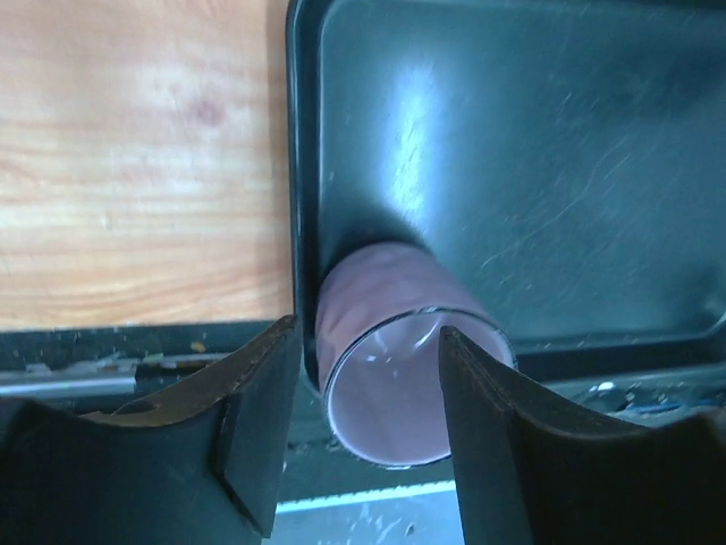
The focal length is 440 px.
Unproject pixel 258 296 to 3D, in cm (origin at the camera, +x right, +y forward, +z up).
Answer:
(-6.4, 25.4, -1.2)

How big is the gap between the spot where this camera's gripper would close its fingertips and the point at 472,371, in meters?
0.056

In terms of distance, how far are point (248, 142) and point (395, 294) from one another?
0.106 meters

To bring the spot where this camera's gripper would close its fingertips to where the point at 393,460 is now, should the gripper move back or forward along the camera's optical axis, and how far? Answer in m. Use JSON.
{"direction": "forward", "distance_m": 0.056}

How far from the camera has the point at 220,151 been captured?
216 millimetres

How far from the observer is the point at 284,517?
332 mm

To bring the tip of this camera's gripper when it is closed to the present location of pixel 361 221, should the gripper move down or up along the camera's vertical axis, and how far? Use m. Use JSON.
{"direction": "up", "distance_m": 0.049}

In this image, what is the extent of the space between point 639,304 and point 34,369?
1.286ft

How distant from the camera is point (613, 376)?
30.9 cm

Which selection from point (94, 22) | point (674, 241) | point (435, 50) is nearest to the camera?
point (94, 22)

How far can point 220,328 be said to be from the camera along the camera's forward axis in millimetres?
262

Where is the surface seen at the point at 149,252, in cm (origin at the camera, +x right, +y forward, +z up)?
(-11.5, 23.0, 1.3)

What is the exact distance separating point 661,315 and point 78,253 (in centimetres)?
37.8

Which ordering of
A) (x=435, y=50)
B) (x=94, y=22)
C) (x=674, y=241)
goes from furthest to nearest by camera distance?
(x=674, y=241) → (x=435, y=50) → (x=94, y=22)

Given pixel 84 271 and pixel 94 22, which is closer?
pixel 94 22

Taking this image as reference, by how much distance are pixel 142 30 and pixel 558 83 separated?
204 millimetres

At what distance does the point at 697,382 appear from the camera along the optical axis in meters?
0.359

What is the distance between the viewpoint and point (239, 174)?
0.223 metres

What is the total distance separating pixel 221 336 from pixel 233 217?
7.8cm

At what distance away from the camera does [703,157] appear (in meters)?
0.272

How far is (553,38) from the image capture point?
8.78 inches

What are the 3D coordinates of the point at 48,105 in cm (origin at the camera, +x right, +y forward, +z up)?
(-14.2, 19.4, 7.6)

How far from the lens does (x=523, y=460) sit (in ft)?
0.208

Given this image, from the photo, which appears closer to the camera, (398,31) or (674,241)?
(398,31)

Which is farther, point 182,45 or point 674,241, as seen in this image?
point 674,241

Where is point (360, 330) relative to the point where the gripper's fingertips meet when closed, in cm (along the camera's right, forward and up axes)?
(-0.3, 2.5, -0.3)

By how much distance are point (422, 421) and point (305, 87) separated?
0.168m
